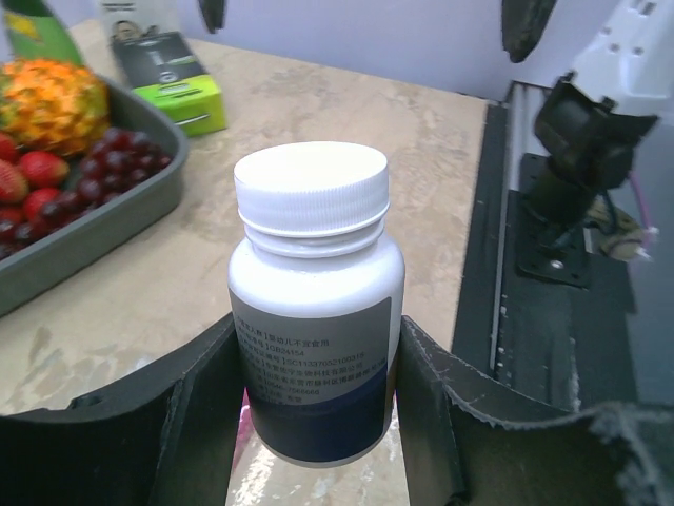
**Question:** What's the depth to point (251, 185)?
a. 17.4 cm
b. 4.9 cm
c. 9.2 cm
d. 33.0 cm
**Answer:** c

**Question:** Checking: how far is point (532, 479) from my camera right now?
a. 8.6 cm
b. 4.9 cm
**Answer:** b

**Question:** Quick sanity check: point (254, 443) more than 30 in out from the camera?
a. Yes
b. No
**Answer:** b

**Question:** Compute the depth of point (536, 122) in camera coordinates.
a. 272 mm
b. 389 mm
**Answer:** b

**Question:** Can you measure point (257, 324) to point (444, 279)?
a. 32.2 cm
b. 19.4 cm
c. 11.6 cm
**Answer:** a

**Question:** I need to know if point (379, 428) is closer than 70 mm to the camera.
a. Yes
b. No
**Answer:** b

